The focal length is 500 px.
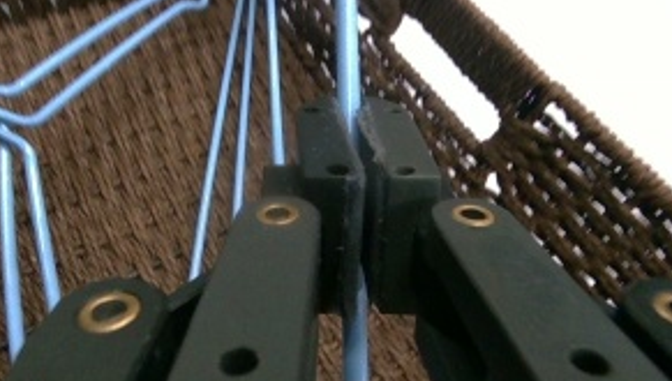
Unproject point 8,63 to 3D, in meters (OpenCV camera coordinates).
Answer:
(-0.174, -0.067, 0.255)

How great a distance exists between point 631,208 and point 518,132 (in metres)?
0.057

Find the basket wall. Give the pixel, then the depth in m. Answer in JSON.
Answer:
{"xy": [541, 139], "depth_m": 0.230}

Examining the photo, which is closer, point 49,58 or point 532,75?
point 532,75

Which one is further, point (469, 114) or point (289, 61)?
point (469, 114)

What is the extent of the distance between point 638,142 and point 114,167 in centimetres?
40.0

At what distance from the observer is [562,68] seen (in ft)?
1.449

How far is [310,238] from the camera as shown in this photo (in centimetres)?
7.4

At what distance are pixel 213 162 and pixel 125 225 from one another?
0.178ft

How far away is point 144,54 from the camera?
28.9 cm

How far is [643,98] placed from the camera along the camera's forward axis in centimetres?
45.8

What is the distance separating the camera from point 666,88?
1.580 feet

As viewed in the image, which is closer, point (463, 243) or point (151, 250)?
point (463, 243)

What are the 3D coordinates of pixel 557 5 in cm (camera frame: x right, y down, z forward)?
(21.6, -18.1, 49.6)

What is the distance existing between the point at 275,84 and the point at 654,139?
1.084 ft

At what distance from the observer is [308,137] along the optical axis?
0.104 meters

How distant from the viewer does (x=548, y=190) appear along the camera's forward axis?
236 mm

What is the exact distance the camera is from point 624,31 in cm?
51.5
